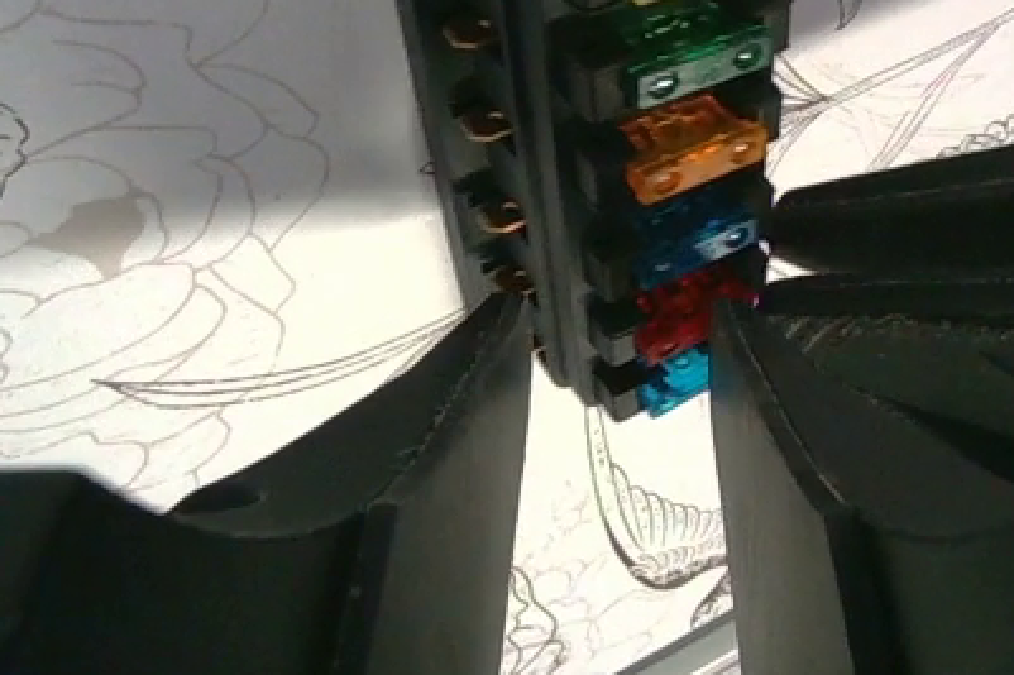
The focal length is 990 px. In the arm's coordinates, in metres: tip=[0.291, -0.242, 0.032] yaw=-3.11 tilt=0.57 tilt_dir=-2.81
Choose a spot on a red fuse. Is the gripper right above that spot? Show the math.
Red fuse: at (681, 307)
Where the gripper would land: (587, 315)
Offset right in the image ≈ 0.013 m
Offset up in the image ≈ 0.001 m
Image right, in the arm's axes = (cos(yaw), sin(yaw)) = (cos(-3.11), sin(-3.11)) = (-1.000, -0.032)
Image up, in the arm's axes = (-sin(yaw), cos(yaw)) = (0.032, -1.000)
Move = offset right × image right + offset up × image up = 0.013 × (-1.000, -0.032) + 0.001 × (0.032, -1.000) = (-0.013, -0.001) m
Target = tip + move = (0.291, -0.242) + (-0.013, -0.001) = (0.278, -0.243) m
Length of the move = √((-0.013)² + (-0.001)²) = 0.013 m
Lined up (within 0.02 m)? 0.013 < 0.02, so yes
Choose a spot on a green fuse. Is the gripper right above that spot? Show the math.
Green fuse: at (691, 51)
Where the gripper would land: (587, 315)
Offset right in the image ≈ 0.011 m
Offset up in the image ≈ 0.049 m
Image right, in the arm's axes = (cos(yaw), sin(yaw)) = (cos(-3.11), sin(-3.11)) = (-1.000, -0.032)
Image up, in the arm's axes = (-sin(yaw), cos(yaw)) = (0.032, -1.000)
Move = offset right × image right + offset up × image up = 0.011 × (-1.000, -0.032) + 0.049 × (0.032, -1.000) = (-0.009, -0.049) m
Target = tip + move = (0.291, -0.242) + (-0.009, -0.049) = (0.282, -0.291) m
Length of the move = √((-0.009)² + (-0.049)²) = 0.050 m
Lined up (within 0.02 m)? 0.050 ≥ 0.02, so no
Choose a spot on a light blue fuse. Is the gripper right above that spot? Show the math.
Light blue fuse: at (681, 380)
Where the gripper would land: (587, 315)
Offset right in the image ≈ 0.012 m
Offset up in the image ≈ -0.016 m
Image right, in the arm's axes = (cos(yaw), sin(yaw)) = (cos(-3.11), sin(-3.11)) = (-1.000, -0.032)
Image up, in the arm's axes = (-sin(yaw), cos(yaw)) = (0.032, -1.000)
Move = offset right × image right + offset up × image up = 0.012 × (-1.000, -0.032) + (-0.016) × (0.032, -1.000) = (-0.013, 0.016) m
Target = tip + move = (0.291, -0.242) + (-0.013, 0.016) = (0.278, -0.226) m
Length of the move = √((-0.013)² + 0.016²) = 0.021 m
Lined up (within 0.02 m)? 0.021 ≥ 0.02, so no
